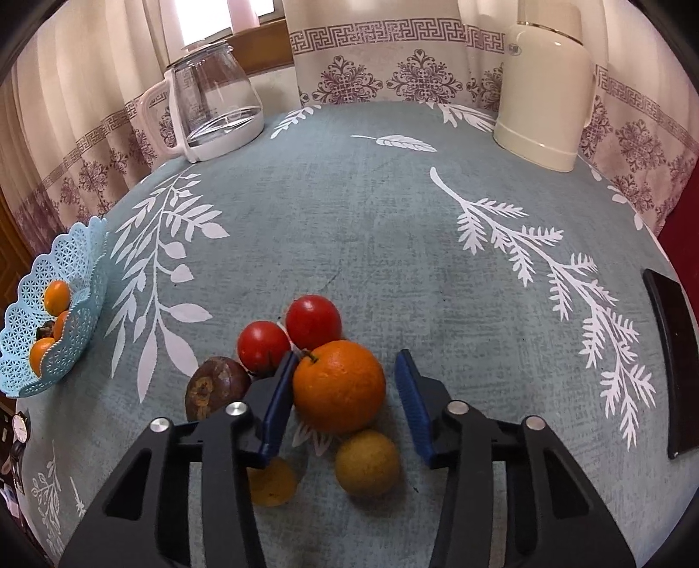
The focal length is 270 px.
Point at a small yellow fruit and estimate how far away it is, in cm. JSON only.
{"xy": [367, 462], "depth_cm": 8.2}
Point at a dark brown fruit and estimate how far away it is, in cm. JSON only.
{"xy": [222, 381], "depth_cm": 10.6}
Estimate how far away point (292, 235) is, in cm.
19.4
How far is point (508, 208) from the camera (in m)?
0.19
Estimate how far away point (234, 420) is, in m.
0.07
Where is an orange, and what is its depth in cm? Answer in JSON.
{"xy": [338, 381], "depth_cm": 9.2}
